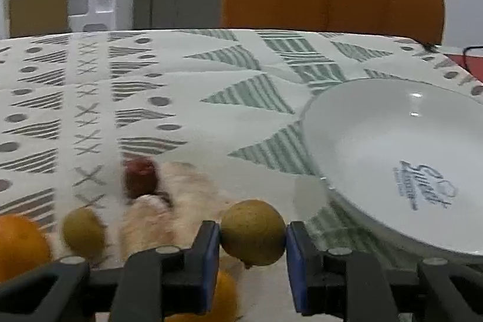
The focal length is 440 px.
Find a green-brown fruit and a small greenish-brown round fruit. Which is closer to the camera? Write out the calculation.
Green-brown fruit: pixel (84, 231), depth ≈ 22.1 cm
Small greenish-brown round fruit: pixel (252, 232), depth ≈ 14.5 cm
Comparison: 14.5 < 22.1
Closer: small greenish-brown round fruit
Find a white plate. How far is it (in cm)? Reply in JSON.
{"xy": [377, 118], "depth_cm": 35.8}
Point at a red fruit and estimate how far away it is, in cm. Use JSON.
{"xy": [141, 177], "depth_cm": 26.8}
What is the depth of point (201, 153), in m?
0.311
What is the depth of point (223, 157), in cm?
31.0
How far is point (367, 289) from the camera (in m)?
0.084
